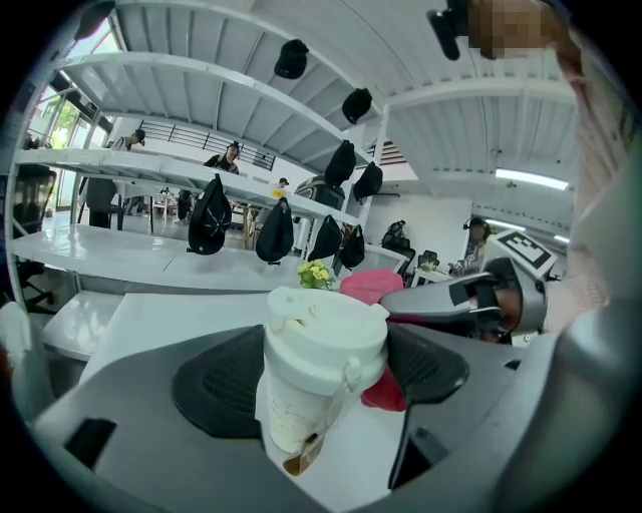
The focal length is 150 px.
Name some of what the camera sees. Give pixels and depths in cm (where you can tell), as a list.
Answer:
- small brown tag (299, 456)
- drink container (323, 346): 6.0 cm

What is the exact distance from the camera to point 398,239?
2.391 meters

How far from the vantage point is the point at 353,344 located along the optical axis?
6.3 centimetres

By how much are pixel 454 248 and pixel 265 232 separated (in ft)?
13.932

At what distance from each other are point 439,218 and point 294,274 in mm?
4193

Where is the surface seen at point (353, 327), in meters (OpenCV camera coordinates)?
(0.015, 0.038, 0.074)

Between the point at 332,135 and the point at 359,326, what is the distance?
89.2cm

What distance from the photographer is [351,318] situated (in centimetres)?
8.0

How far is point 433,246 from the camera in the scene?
11.282 feet

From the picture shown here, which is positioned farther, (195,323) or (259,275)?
(259,275)

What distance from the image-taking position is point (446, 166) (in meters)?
2.362

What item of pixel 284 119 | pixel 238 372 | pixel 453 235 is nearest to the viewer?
pixel 238 372

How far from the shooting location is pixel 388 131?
72.19 inches

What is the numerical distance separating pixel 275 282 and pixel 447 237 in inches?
166.26

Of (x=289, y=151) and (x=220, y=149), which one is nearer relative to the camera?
(x=289, y=151)

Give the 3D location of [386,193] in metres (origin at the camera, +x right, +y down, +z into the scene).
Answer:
(2.046, -1.983, 4.533)

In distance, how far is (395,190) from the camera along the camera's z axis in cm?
425.6

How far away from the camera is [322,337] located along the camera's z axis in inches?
2.51
